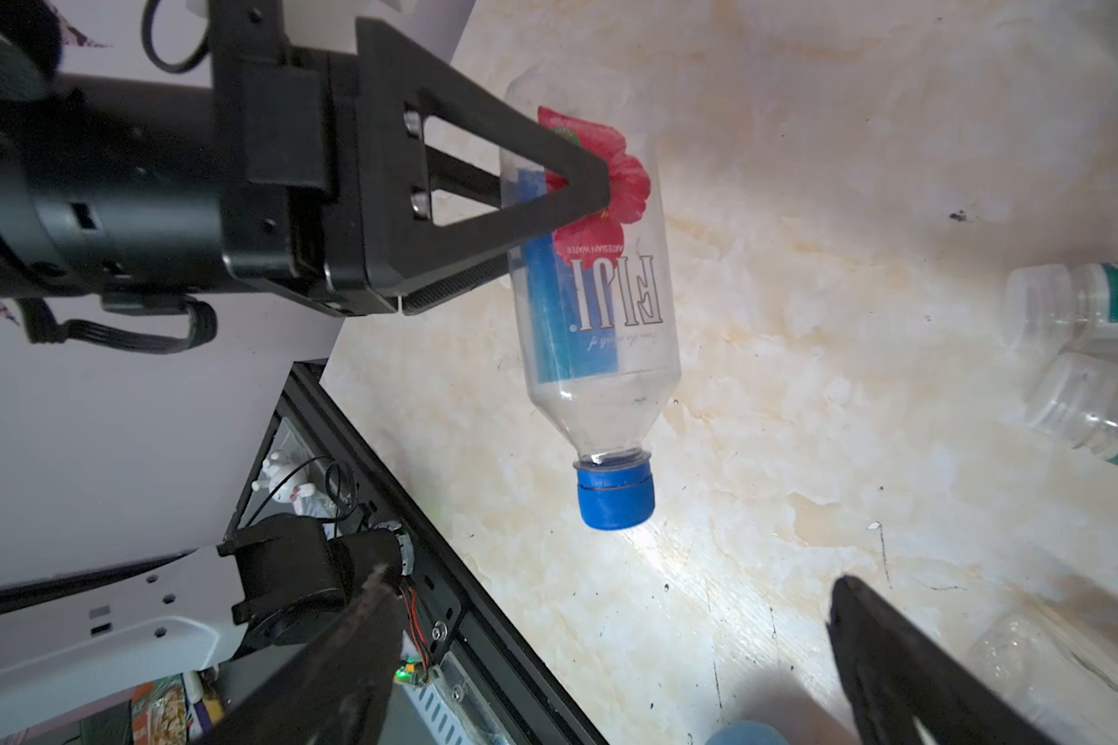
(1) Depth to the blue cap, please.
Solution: About 164 mm.
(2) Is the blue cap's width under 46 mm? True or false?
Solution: True
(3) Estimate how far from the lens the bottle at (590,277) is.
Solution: About 159 mm.
